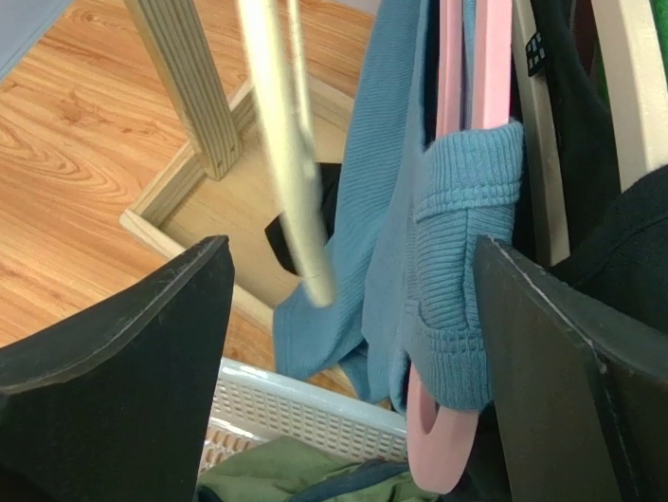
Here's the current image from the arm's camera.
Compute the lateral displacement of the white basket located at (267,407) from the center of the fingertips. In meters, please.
Left 0.070 m
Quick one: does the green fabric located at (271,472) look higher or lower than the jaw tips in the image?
Lower
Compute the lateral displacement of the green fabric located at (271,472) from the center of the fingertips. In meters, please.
Left 0.067 m
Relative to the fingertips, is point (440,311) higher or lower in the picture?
Lower
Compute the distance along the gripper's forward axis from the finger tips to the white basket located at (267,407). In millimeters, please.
90 mm
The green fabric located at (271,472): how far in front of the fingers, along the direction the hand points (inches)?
2.0 in
